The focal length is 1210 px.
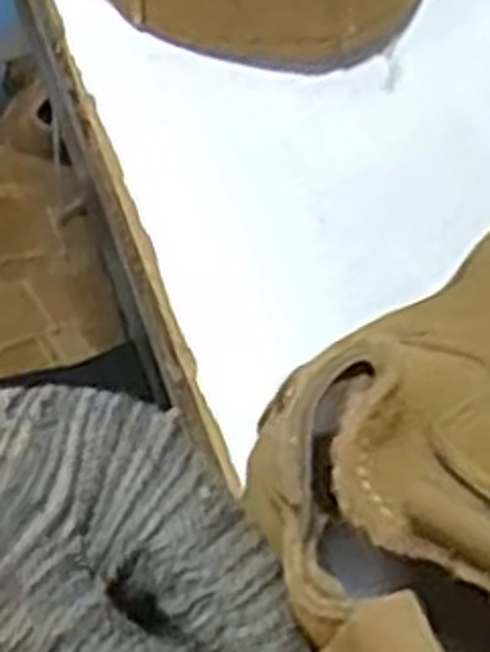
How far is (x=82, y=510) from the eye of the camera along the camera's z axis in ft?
0.790

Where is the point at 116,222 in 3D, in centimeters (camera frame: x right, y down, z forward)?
(-4.3, -3.5, 40.5)

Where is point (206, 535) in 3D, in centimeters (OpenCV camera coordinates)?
(-0.8, 4.1, 24.4)

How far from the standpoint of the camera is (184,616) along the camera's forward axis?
0.246m

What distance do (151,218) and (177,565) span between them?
0.582ft

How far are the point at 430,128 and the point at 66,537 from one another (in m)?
0.241

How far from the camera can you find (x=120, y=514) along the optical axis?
0.798 feet

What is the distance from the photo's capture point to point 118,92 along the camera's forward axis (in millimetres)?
421

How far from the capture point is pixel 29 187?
1.159 m

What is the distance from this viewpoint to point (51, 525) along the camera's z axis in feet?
0.779

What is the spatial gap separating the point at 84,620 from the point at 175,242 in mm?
185

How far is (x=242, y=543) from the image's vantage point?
0.814 feet

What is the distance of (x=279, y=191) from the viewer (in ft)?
1.352

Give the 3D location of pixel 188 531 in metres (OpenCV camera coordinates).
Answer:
(-0.011, 0.040, 0.244)

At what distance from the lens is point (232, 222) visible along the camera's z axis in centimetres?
40.6
